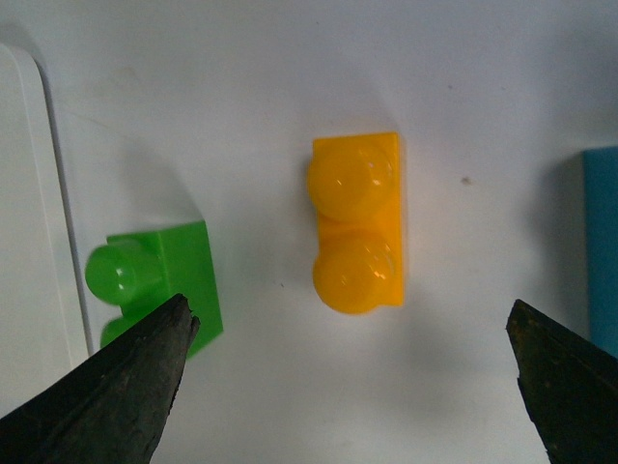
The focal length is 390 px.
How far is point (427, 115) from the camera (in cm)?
16.6
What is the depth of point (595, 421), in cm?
7.2
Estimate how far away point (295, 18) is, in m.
0.18
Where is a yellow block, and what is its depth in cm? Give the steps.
Location: (354, 171)
Edges: (352, 136), (359, 312)
Apparent span = √((359 - 352)² + (312 - 136)²) = 176 px
Real span ≈ 6.2 cm
Depth = focal length × real span / apparent span = 390 × 6.2 / 176 = 13.7 cm
